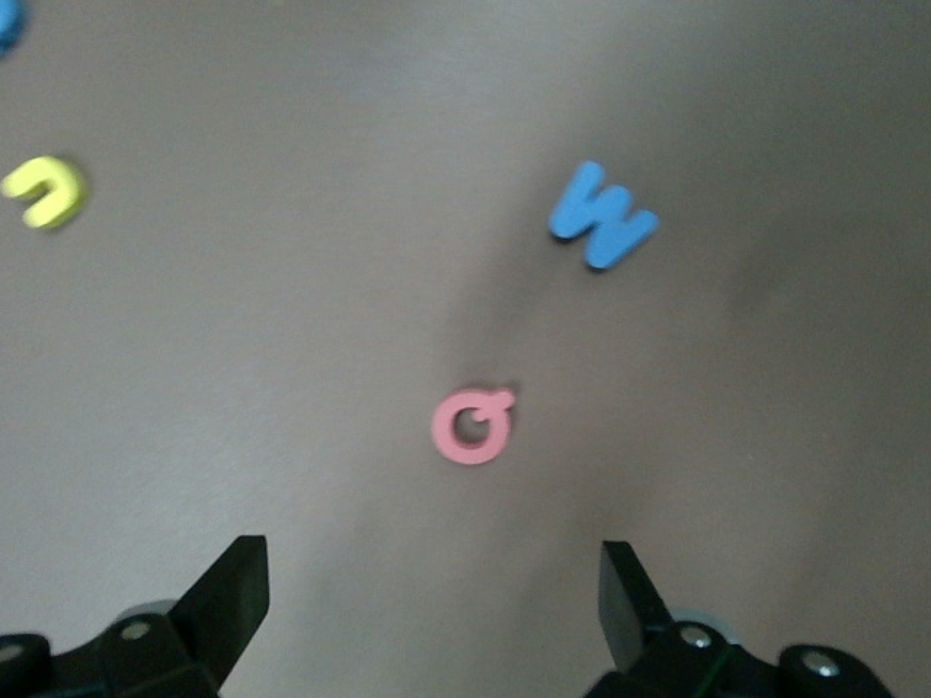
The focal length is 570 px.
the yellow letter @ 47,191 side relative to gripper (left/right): Left.
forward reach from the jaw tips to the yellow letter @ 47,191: 0.083 metres.
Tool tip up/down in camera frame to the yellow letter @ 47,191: Up.
